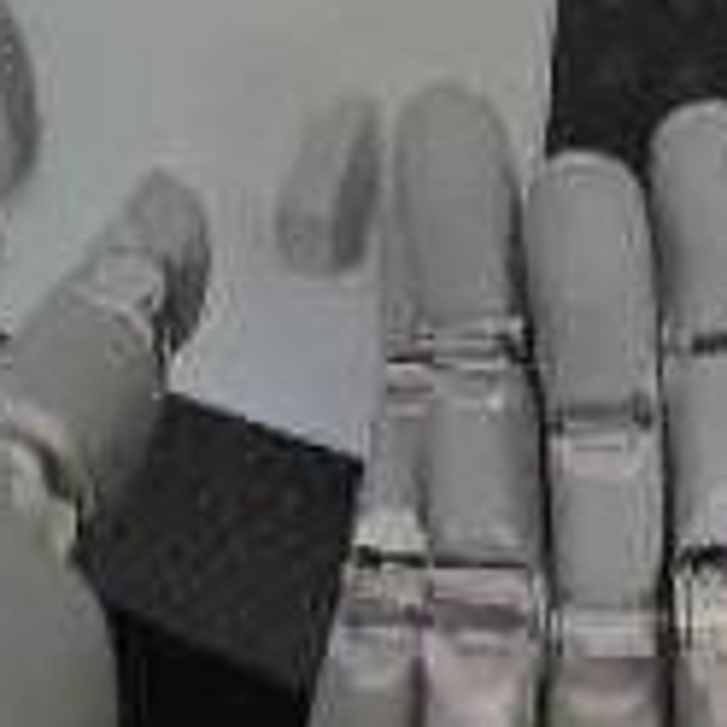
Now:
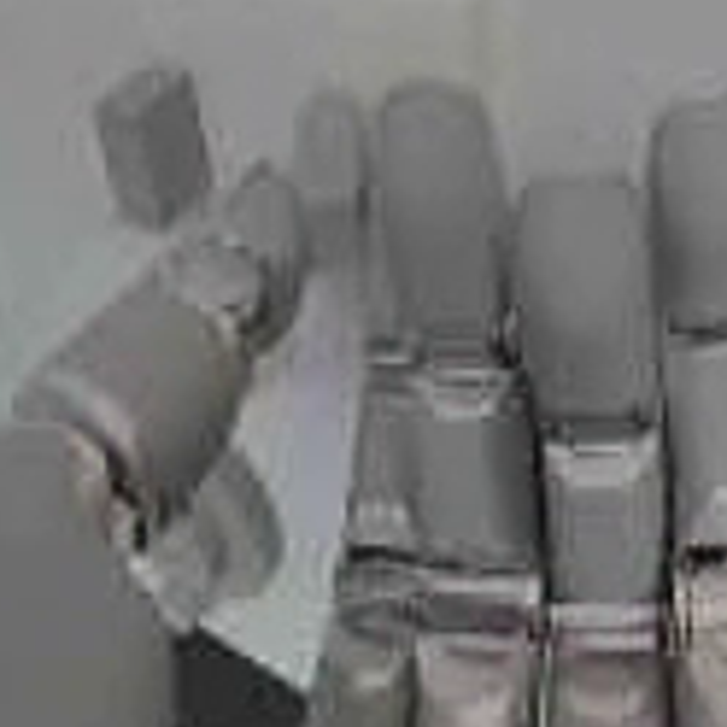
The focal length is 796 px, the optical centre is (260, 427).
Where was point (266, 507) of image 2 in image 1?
[3, 24]
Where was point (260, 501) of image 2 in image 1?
out of view
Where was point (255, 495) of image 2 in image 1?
out of view
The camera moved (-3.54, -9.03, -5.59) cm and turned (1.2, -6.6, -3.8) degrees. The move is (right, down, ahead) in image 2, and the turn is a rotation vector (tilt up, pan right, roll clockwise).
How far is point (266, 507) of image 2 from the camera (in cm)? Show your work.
Match in image 1: (3, 24)
Lens distortion: too large to triangulate
Estimated depth: about 22.8 cm
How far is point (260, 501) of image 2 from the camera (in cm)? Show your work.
Match in image 1: out of view, so can't triangulate
Estimated depth: about 22.6 cm
